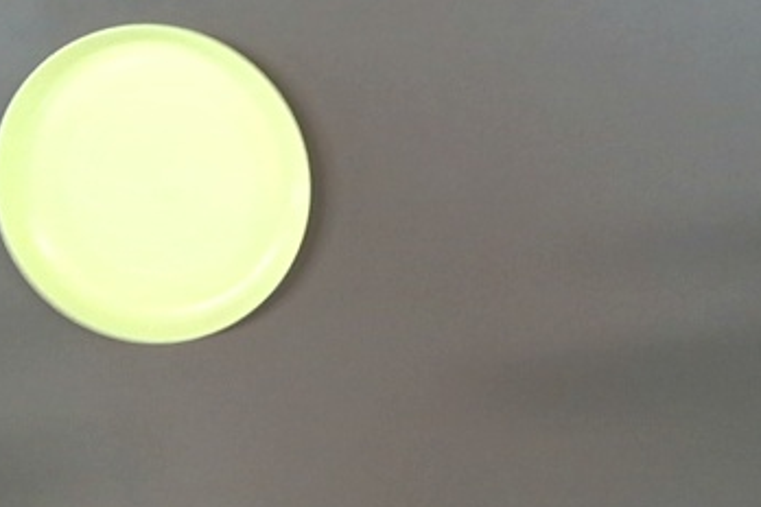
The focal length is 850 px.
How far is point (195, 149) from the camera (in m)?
0.494
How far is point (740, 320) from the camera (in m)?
0.513
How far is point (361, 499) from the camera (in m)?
0.545
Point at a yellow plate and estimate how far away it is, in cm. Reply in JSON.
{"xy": [147, 164], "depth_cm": 49.6}
